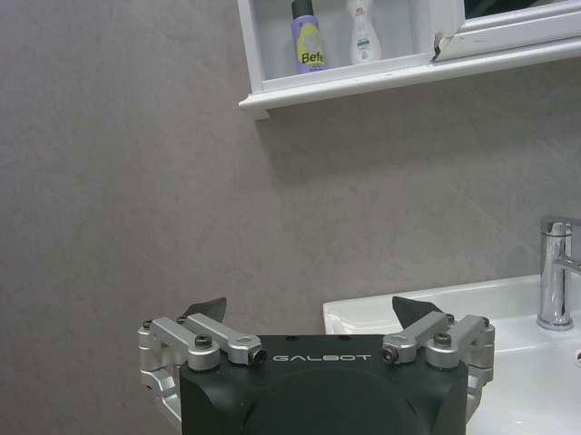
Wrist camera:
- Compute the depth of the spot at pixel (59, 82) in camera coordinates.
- ~65.8 centimeters.
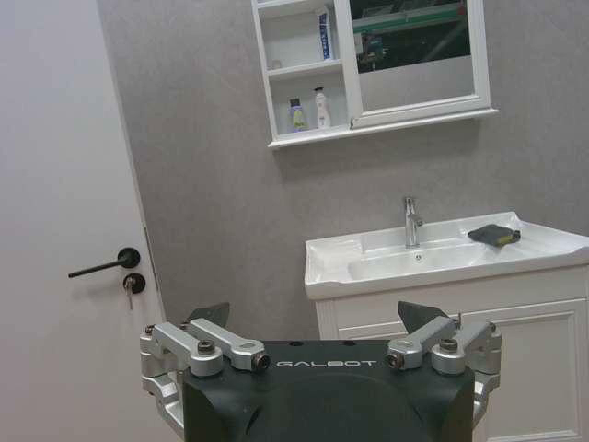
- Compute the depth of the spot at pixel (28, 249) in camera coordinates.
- ~62.6 centimeters.
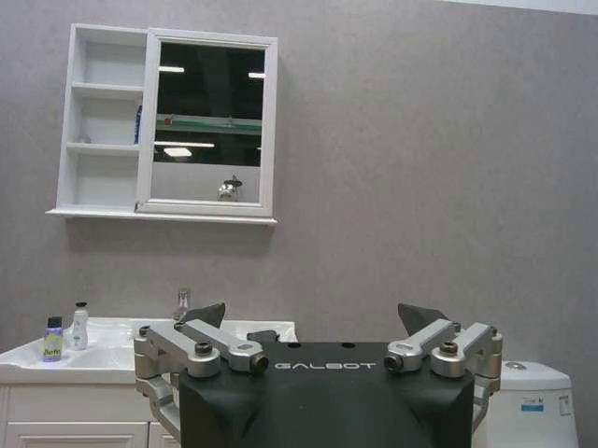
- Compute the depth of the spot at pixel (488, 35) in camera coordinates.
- ~147.3 centimeters.
